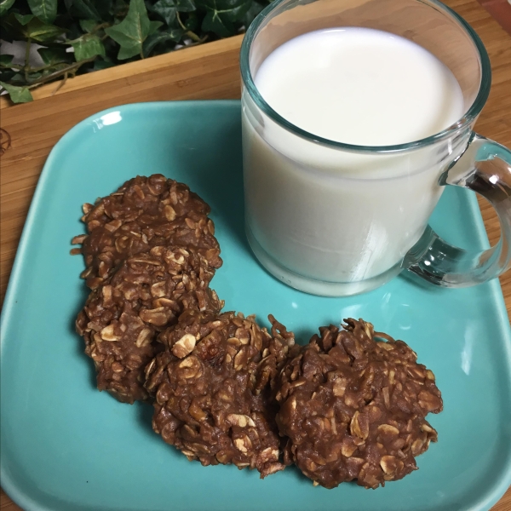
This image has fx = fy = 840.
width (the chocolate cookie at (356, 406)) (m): 0.06
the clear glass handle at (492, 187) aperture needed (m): 0.03
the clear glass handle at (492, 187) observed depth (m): 0.29
